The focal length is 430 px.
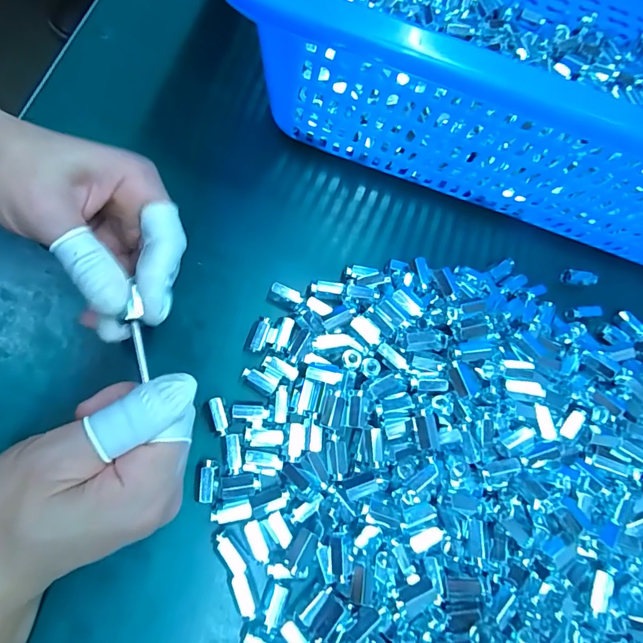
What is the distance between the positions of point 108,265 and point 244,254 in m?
0.096

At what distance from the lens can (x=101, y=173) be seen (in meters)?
0.198

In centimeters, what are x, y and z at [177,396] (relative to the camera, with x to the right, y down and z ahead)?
(-6.1, 3.1, 17.9)

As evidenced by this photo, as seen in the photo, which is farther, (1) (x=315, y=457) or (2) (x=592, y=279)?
(2) (x=592, y=279)

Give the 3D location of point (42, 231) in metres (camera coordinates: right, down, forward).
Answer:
(-0.125, -0.040, 0.183)

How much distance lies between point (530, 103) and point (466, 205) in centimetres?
13.2

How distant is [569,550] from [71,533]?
0.236m

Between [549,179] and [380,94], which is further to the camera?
[549,179]

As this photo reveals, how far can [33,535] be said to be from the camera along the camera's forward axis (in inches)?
6.06

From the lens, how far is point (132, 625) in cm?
21.7

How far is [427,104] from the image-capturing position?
8.73 inches

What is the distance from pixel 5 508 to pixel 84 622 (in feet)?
0.326

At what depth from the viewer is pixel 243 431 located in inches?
9.60

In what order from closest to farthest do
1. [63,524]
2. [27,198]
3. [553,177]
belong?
[63,524]
[27,198]
[553,177]

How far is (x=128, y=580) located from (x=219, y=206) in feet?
0.727

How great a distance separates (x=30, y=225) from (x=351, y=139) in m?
0.190

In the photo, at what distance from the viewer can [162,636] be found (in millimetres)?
217

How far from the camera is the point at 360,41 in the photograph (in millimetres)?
176

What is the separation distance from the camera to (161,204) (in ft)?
0.681

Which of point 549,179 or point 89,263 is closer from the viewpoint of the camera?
point 89,263

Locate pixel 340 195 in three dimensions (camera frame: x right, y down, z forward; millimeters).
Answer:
(14, -100, 333)

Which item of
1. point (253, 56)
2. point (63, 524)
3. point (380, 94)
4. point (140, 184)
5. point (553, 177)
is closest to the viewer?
point (63, 524)

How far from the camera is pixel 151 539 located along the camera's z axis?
226 mm
